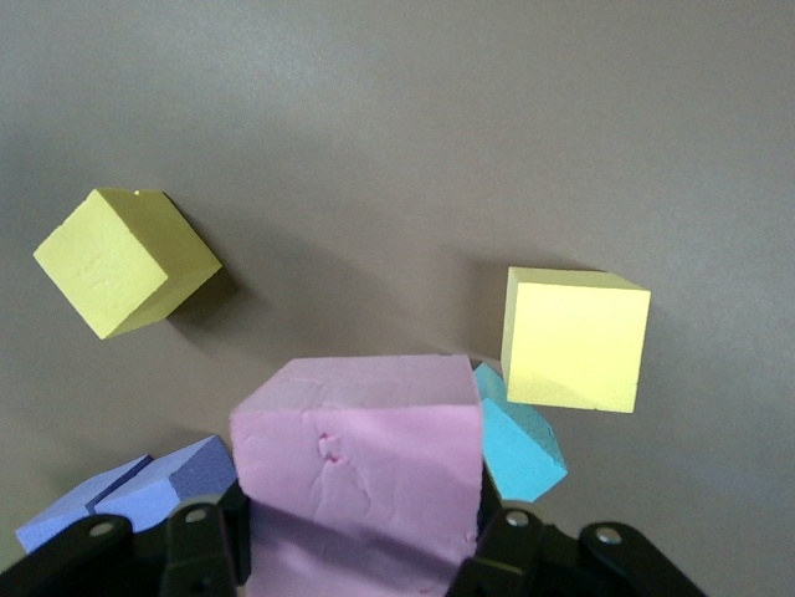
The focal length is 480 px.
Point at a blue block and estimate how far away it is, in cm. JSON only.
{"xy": [523, 454], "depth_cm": 24.7}
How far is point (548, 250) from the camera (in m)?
0.282
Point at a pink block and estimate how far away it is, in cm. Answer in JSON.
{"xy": [357, 450], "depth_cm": 11.5}
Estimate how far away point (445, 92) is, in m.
0.275
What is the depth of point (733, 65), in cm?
25.0
